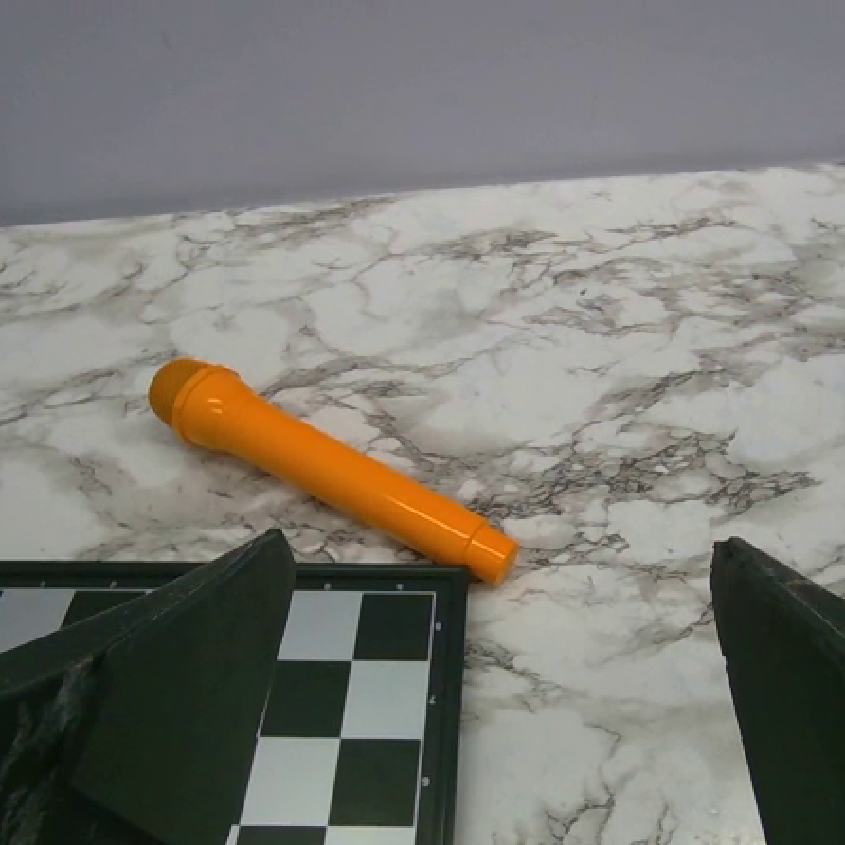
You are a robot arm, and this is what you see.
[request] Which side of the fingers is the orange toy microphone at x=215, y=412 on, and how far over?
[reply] 6.6 inches to the left
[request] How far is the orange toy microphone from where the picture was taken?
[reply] Approximately 16.1 inches
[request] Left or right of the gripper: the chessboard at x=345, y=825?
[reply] Left
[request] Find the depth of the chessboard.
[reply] Approximately 11.8 inches
